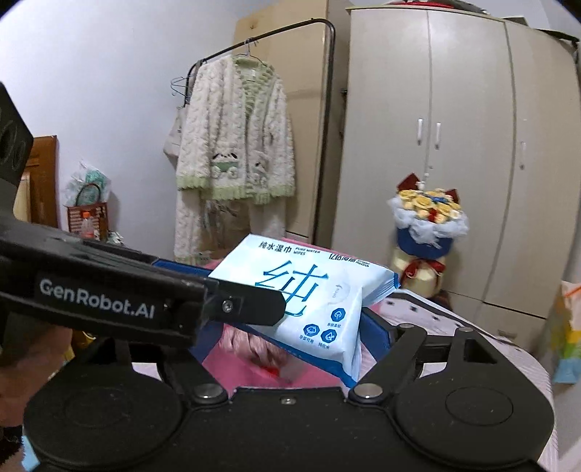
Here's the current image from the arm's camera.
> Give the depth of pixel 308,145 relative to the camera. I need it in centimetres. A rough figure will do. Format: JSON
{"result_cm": 125}
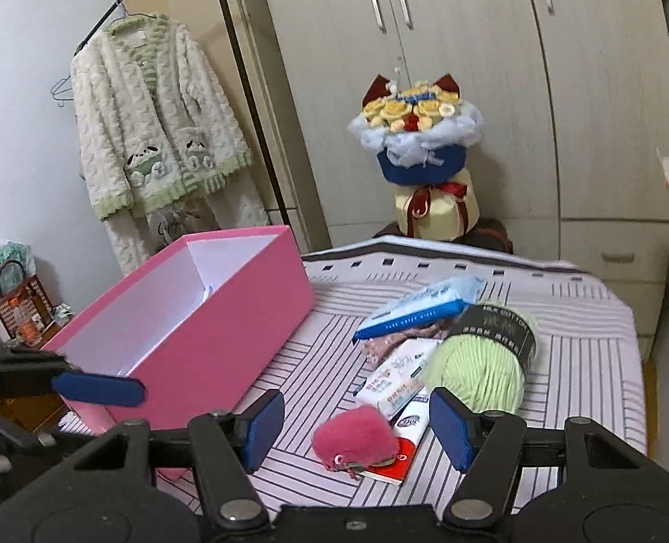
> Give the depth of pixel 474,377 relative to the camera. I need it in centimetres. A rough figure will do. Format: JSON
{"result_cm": 25}
